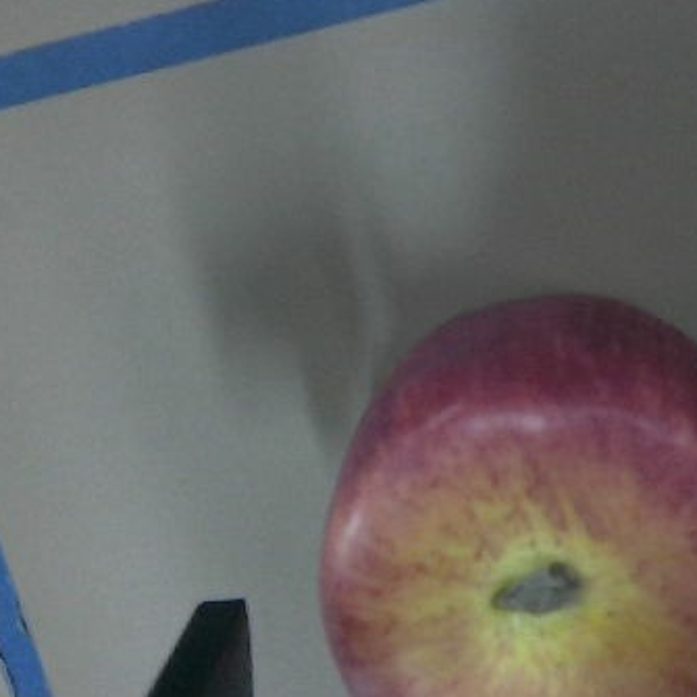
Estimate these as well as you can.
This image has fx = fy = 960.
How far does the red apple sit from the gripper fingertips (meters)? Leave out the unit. 0.035
